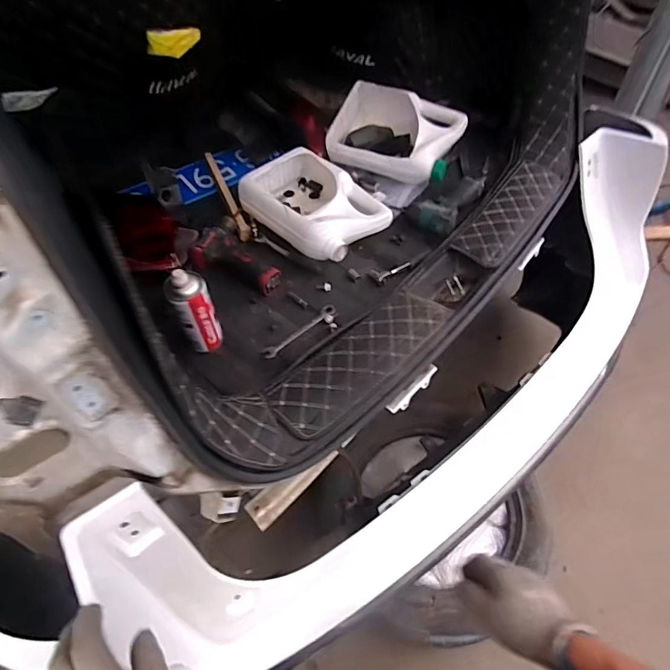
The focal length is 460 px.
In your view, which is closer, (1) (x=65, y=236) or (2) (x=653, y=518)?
(1) (x=65, y=236)

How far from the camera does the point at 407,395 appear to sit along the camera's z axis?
0.810 metres

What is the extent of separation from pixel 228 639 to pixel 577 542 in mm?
1119

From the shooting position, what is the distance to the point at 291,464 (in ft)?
2.202

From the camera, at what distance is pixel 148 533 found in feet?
1.973

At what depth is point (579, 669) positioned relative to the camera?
40.2 cm

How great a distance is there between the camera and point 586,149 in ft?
3.590

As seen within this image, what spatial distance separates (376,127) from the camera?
3.766ft

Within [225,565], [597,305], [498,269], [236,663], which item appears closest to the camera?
[236,663]

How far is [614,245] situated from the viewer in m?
1.187

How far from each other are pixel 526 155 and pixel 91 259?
102.5 cm

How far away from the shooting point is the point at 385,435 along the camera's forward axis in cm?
131.1

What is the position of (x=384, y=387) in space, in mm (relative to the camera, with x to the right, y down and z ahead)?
(81, 87, 747)

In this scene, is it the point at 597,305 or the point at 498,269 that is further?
the point at 597,305

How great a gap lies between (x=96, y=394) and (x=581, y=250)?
47.67 inches

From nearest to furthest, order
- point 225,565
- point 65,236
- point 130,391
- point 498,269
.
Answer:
point 65,236 → point 130,391 → point 498,269 → point 225,565

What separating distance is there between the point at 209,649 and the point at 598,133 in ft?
4.325

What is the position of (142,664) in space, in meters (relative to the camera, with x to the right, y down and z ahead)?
(-0.169, 0.290, 0.401)

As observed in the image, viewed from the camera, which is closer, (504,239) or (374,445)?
(504,239)

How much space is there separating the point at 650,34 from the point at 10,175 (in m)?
2.484

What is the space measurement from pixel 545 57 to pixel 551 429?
2.723 ft

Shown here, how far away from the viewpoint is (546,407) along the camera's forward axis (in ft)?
3.335

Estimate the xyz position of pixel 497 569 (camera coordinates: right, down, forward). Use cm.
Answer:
(18.1, 26.1, 50.8)
